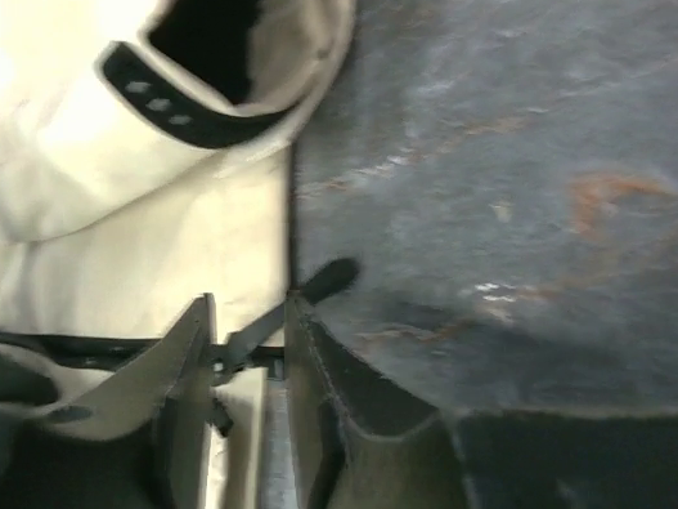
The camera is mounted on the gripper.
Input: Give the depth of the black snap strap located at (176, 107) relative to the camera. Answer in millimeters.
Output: 131 mm
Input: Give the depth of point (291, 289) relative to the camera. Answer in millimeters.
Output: 177 mm
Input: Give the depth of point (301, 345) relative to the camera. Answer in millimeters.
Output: 114 mm
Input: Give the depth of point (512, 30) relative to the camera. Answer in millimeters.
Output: 138 mm
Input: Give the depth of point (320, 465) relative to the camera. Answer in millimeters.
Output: 81 mm
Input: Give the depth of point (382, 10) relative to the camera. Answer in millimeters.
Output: 163 mm
